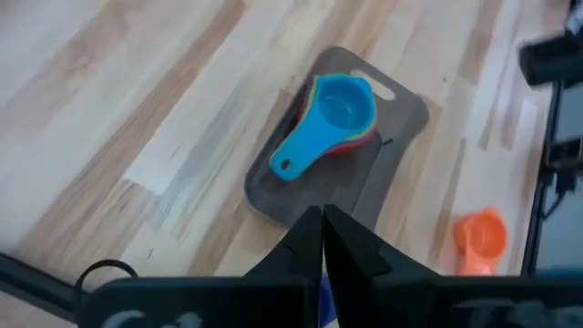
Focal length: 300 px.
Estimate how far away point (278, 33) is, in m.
0.39
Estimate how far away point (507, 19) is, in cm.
52.9
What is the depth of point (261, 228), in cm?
32.6
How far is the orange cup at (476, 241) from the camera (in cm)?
37.1
